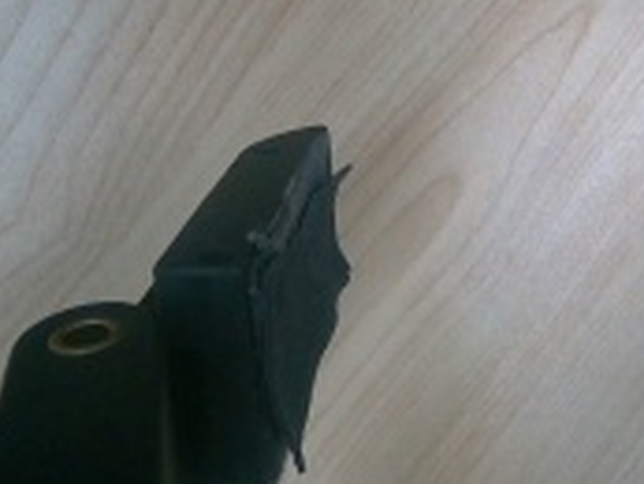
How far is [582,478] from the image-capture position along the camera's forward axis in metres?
0.181

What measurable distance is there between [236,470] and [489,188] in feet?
0.346

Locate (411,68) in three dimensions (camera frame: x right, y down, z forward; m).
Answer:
(0.019, -0.037, 0.172)

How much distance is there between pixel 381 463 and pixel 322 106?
0.079 metres

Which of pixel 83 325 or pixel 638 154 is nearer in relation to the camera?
pixel 83 325

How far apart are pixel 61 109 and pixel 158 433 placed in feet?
0.398

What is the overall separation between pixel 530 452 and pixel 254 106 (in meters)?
0.098

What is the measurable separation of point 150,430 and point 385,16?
12.4 centimetres

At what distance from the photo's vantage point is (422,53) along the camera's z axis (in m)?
0.172

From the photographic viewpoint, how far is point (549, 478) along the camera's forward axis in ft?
0.595

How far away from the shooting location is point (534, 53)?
171 mm

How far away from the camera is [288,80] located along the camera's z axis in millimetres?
173

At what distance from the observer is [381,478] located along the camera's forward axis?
181 mm

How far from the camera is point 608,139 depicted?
17.3 cm

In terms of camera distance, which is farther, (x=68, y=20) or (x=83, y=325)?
(x=68, y=20)

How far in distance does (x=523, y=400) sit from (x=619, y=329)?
28 mm

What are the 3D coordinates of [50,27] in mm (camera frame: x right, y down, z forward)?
(-53, -43, 172)

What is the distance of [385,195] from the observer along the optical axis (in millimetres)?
175

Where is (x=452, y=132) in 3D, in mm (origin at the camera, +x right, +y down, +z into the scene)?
(29, -24, 173)

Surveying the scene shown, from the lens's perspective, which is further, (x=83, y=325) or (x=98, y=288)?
(x=98, y=288)

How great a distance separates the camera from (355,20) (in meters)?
0.171
